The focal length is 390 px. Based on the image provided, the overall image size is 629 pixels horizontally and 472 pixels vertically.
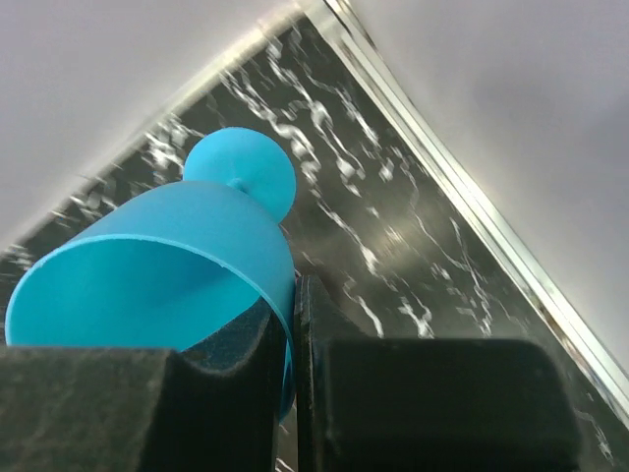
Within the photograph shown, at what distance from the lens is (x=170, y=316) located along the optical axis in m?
0.159

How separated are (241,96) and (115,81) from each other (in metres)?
0.144

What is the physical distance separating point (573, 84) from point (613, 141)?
0.037 m

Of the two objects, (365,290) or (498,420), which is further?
(365,290)

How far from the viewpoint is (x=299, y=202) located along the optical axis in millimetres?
463

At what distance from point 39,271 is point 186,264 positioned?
62mm

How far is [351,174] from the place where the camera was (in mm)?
453

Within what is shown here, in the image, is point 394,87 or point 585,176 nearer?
point 585,176

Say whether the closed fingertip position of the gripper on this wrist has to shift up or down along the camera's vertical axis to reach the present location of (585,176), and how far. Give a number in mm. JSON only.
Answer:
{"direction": "up", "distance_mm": 56}

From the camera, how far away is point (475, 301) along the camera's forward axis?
1.368 feet

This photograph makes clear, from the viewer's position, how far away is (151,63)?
451 mm

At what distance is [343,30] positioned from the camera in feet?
1.535

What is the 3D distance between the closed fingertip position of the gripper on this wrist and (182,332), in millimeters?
53

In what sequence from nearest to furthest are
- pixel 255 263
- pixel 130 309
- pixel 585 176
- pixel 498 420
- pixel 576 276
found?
pixel 498 420
pixel 255 263
pixel 130 309
pixel 585 176
pixel 576 276

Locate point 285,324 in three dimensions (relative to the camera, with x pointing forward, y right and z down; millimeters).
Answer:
(108, -8, 23)

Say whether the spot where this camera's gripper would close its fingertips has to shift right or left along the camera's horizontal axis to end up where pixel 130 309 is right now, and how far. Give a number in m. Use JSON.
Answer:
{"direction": "left", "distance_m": 0.062}

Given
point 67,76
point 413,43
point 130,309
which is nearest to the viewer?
point 130,309

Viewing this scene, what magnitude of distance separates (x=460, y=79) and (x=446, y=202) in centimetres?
14.6

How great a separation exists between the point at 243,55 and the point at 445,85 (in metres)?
0.271

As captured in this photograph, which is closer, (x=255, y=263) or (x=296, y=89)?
(x=255, y=263)

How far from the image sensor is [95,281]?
135mm

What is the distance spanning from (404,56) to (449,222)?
0.183 meters

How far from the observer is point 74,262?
12.5 cm

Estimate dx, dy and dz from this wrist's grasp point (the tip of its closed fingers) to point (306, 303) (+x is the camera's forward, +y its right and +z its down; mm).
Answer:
(-38, 5, 2)

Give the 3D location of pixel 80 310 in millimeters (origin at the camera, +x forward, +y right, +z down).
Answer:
(129, -79, 24)

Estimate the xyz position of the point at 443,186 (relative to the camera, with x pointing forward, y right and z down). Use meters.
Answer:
(0.434, 0.144, -0.060)

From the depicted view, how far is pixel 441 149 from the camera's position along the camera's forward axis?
17.28 inches
